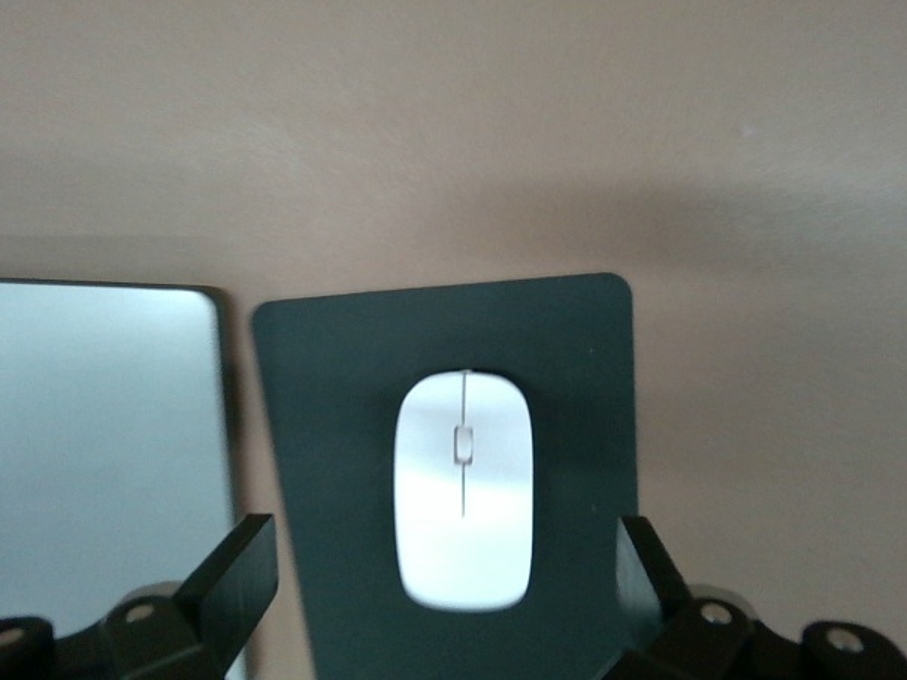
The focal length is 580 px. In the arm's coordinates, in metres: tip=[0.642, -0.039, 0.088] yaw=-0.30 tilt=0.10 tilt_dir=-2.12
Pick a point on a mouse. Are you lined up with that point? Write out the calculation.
Mouse: at (463, 489)
Spot straight below the gripper: (462, 444)
Offset right in the picture ≈ 0.000 m
Offset up in the picture ≈ -0.019 m
Picture right, in the arm's axes = (cos(yaw), sin(yaw)) = (cos(-0.30), sin(-0.30)) = (0.955, -0.296)
Picture up, in the arm's axes = (-sin(yaw), cos(yaw)) = (0.296, 0.955)
Move = offset right × picture right + offset up × picture up = 0.000 × (0.955, -0.296) + (-0.019) × (0.296, 0.955) = (-0.006, -0.018) m
New position = tip + move = (0.642, -0.039) + (-0.006, -0.018) = (0.636, -0.057) m
Length of the move = √((-0.006)² + (-0.018)²) = 0.019 m
Lined up (within 0.02 m)? 0.019 < 0.02, so yes
